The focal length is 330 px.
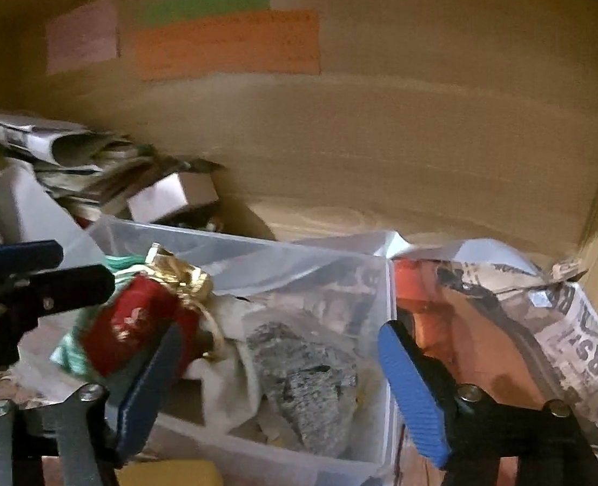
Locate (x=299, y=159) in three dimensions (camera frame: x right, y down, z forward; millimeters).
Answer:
(1, -85, 332)

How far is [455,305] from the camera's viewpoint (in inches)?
12.22

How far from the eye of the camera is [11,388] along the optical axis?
18.4cm

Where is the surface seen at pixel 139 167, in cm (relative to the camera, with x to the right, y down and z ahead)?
(-17.4, -8.3, 32.9)

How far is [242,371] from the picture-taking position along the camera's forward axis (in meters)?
0.173

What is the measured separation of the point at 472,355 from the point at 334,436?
0.527 ft

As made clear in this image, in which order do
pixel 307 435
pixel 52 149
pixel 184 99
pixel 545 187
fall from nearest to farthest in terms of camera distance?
pixel 307 435
pixel 52 149
pixel 545 187
pixel 184 99

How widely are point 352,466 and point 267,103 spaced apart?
306 millimetres

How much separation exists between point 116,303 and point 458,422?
0.196 m

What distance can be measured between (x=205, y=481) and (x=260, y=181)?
29.0 centimetres

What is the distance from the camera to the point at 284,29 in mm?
266

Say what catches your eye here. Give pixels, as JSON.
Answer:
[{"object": "clear plastic bin", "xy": [233, 243]}]

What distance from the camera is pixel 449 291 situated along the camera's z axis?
1.097ft

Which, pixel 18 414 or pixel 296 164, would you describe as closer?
pixel 18 414

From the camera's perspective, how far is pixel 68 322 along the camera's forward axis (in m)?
0.226

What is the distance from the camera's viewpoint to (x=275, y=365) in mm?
164

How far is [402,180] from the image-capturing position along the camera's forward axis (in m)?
0.317

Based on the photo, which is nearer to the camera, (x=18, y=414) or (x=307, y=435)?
(x=18, y=414)
